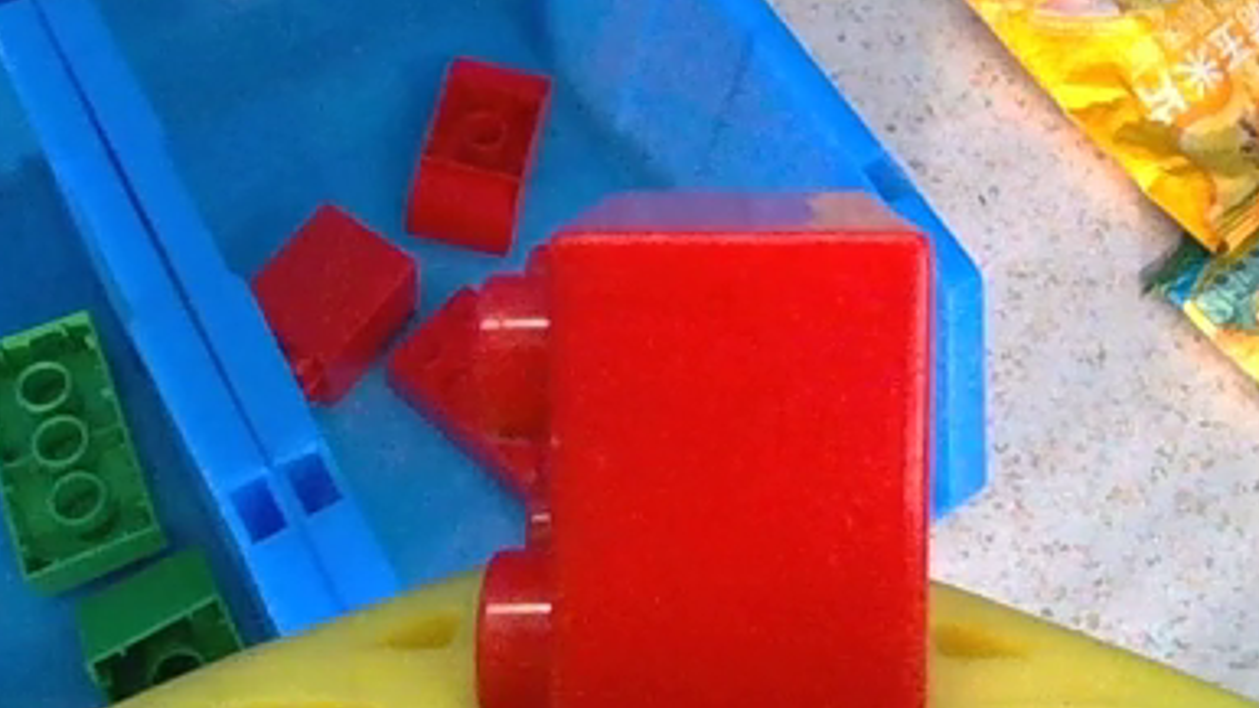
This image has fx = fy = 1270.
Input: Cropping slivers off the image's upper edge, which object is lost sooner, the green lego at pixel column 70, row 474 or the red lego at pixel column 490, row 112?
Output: the red lego
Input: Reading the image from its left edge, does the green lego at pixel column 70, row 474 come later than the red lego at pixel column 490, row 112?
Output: no
